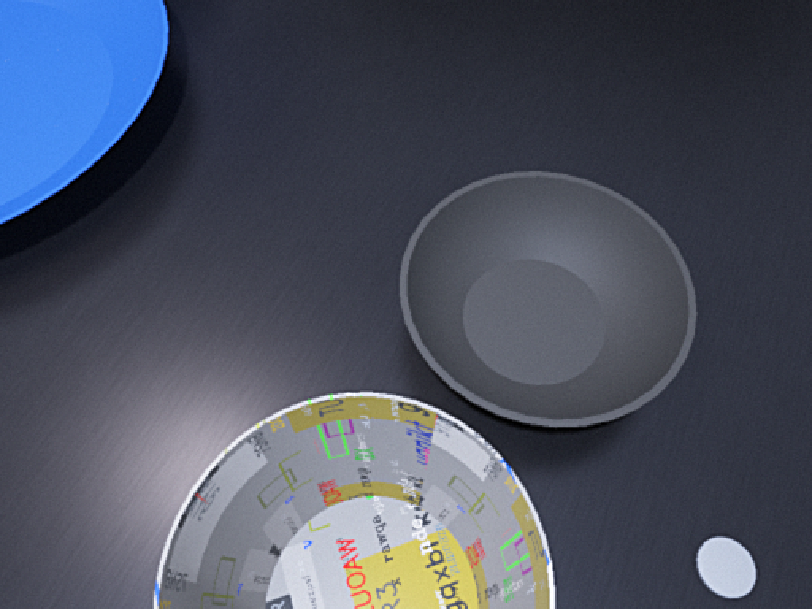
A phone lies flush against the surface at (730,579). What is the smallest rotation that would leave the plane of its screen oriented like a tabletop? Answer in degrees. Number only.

0

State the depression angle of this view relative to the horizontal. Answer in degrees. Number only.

61

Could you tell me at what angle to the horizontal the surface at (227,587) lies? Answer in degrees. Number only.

83

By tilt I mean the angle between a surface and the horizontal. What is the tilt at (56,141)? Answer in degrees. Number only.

0

